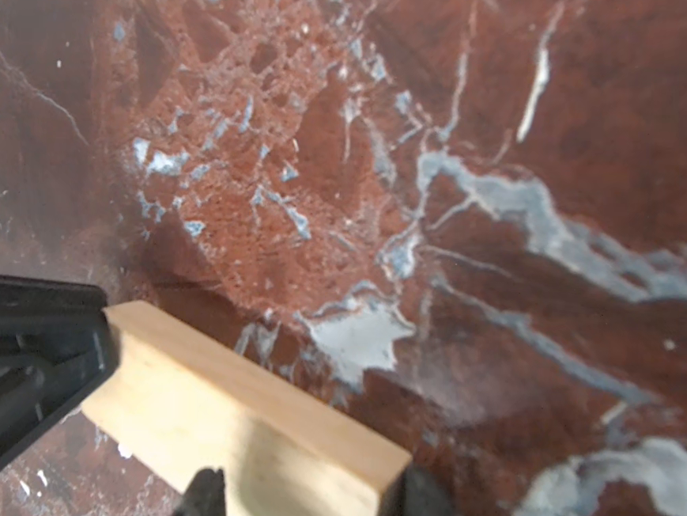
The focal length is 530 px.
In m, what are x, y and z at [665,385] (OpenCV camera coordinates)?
(0.046, 0.016, 0.083)

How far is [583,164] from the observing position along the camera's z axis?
84mm

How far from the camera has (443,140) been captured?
94mm

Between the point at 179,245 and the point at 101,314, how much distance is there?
0.02 m

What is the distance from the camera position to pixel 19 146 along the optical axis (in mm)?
157

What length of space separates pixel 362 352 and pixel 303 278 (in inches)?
0.72

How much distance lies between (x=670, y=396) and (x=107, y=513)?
138 mm

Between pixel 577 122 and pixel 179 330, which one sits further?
pixel 179 330

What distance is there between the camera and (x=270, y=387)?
110mm

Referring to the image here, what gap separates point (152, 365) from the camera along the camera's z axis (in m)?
0.11

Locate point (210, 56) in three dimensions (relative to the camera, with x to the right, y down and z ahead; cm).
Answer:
(-3.1, -4.3, 11.7)

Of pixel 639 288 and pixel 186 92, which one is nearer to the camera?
pixel 639 288

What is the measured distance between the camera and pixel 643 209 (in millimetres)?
81

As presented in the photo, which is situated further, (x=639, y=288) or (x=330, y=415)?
(x=330, y=415)

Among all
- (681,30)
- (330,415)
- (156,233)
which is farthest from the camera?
(156,233)

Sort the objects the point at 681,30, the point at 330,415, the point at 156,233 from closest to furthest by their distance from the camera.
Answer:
1. the point at 681,30
2. the point at 330,415
3. the point at 156,233

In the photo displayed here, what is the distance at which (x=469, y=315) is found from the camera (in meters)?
0.10

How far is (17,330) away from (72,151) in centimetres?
5.9

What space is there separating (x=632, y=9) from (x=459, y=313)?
0.169 feet

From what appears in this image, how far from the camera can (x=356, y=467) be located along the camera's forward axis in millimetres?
95

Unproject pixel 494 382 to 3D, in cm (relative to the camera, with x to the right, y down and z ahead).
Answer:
(2.5, 1.9, 9.5)

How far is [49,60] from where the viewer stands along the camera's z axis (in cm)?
14.6

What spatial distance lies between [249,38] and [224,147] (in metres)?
0.02
